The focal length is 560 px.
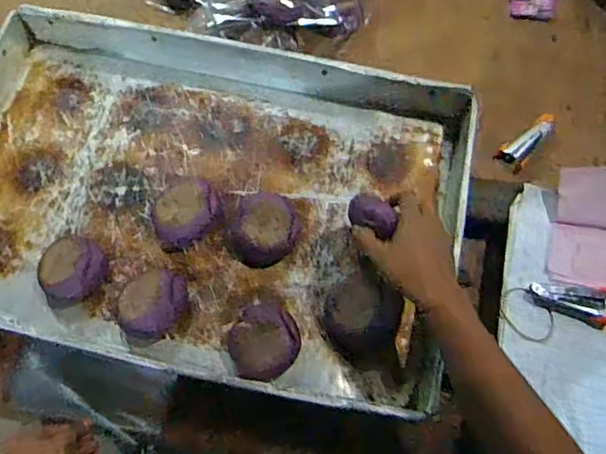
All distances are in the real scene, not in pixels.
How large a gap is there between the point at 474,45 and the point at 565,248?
1.149 ft

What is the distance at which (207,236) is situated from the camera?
26.45 inches

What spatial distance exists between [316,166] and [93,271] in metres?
0.303

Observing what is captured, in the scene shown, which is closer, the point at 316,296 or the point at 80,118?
the point at 316,296

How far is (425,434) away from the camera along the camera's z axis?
62.7 centimetres

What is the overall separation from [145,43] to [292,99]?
21.6 cm

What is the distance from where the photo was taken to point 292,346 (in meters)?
0.611

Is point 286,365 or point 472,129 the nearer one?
point 286,365

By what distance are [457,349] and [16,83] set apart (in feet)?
2.166

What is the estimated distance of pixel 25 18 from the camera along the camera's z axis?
2.451 ft

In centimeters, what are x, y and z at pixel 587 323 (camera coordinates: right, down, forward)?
(32.2, 11.0, 65.8)

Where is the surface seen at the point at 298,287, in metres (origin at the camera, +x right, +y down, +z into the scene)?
(-0.006, 0.072, 0.671)

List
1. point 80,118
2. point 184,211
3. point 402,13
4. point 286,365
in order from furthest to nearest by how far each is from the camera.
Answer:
1. point 402,13
2. point 80,118
3. point 184,211
4. point 286,365

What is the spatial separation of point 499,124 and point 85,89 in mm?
577

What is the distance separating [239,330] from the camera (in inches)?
24.75

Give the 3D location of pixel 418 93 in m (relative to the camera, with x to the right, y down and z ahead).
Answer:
(0.145, -0.169, 0.716)

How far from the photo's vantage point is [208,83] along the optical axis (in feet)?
2.522

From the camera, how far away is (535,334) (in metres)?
0.657

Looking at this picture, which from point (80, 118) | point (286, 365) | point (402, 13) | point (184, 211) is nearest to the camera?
point (286, 365)

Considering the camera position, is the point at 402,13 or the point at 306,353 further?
the point at 402,13

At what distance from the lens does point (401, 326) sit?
0.657 m

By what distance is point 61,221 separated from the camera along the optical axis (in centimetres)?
68.6

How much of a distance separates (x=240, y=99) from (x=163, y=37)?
0.129 metres
